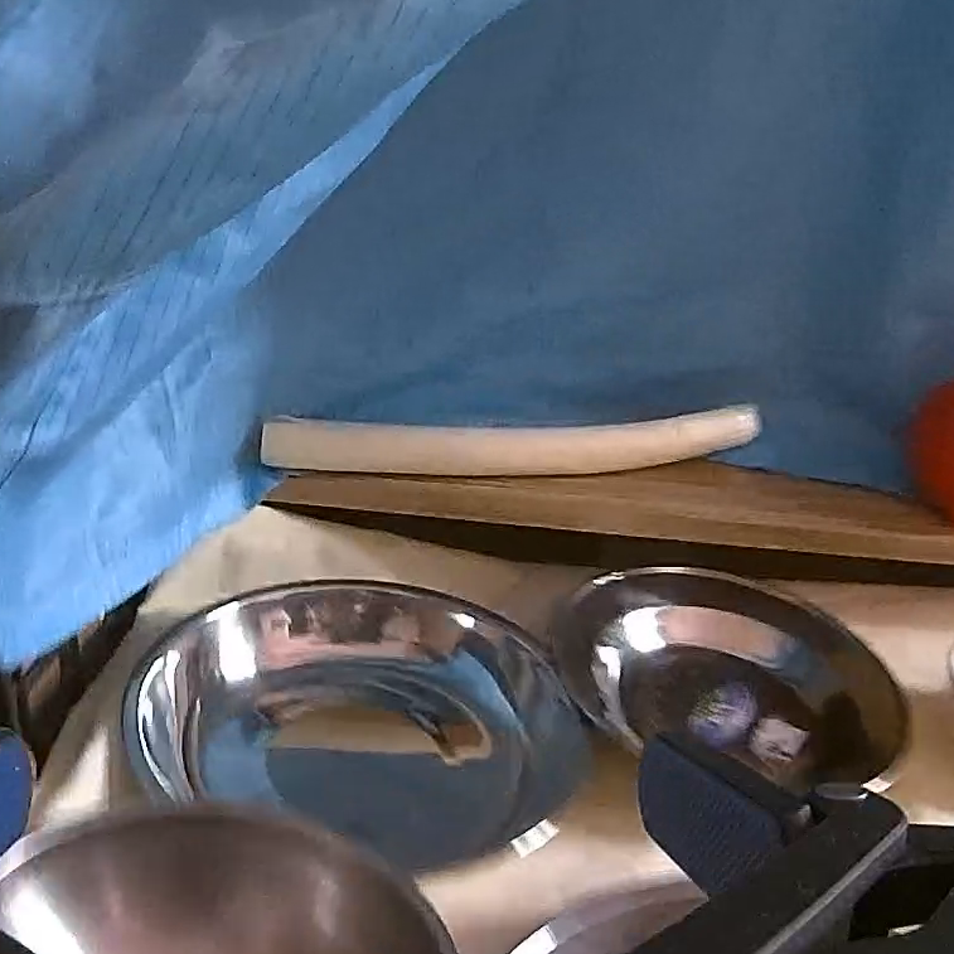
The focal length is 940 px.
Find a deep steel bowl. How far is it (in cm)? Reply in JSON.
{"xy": [403, 720], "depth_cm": 37.1}
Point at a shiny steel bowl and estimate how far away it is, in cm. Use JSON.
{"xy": [712, 657], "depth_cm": 41.1}
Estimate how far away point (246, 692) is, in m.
0.374
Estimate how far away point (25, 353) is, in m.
0.278
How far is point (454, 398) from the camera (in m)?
0.450
